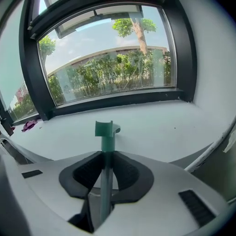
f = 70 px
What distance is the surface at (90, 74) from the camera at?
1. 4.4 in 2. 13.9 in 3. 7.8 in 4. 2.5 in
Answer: 2
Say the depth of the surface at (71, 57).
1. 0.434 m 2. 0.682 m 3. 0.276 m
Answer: 3
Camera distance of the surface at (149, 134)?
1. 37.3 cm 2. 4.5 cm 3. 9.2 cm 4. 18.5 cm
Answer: 4
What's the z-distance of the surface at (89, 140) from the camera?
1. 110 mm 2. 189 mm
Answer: 2
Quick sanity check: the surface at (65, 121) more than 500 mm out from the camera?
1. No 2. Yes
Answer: 1
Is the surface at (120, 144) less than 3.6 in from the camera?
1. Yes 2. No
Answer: 2
